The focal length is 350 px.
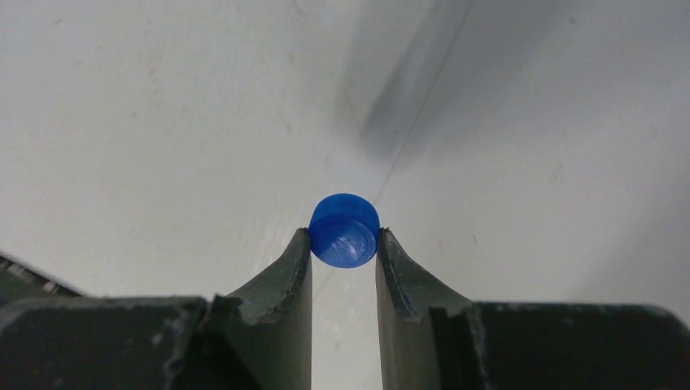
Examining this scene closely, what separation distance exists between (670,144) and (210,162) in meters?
0.214

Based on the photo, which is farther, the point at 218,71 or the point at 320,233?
the point at 218,71

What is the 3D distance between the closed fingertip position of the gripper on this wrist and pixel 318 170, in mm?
45

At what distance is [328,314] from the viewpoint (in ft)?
0.723

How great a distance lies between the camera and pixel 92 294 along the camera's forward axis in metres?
0.258

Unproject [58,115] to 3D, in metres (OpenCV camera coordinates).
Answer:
(-0.165, -0.045, 0.197)

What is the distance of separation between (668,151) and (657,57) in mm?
40

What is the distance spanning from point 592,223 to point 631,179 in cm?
2.5

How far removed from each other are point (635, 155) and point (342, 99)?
0.129 metres

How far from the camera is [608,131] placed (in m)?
0.146

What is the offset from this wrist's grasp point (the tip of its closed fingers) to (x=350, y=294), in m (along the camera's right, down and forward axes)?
(0.002, 0.042, 0.061)

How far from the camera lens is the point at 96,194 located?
216 millimetres

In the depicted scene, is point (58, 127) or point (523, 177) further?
point (58, 127)

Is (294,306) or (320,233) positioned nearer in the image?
(294,306)

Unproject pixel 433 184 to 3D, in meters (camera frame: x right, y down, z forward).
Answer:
(0.041, -0.006, 0.171)

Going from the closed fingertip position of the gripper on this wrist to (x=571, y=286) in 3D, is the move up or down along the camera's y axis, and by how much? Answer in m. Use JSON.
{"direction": "down", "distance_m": 0.029}

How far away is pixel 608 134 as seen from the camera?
14.6 centimetres

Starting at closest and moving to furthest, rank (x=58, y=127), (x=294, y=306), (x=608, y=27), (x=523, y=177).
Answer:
(x=294, y=306) → (x=608, y=27) → (x=523, y=177) → (x=58, y=127)

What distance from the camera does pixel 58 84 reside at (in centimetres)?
18.8

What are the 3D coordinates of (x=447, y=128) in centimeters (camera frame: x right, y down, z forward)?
(4.5, -3.0, 15.8)

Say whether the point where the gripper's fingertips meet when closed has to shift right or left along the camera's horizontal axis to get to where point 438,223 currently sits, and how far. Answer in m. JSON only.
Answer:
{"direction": "right", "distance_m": 0.047}

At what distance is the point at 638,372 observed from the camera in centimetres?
3.0

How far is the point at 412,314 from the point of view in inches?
2.56

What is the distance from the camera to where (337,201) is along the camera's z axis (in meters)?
0.140

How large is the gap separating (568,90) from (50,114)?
266mm

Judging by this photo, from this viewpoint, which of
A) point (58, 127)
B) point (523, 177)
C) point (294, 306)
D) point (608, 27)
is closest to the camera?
point (294, 306)

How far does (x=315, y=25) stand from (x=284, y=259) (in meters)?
0.103
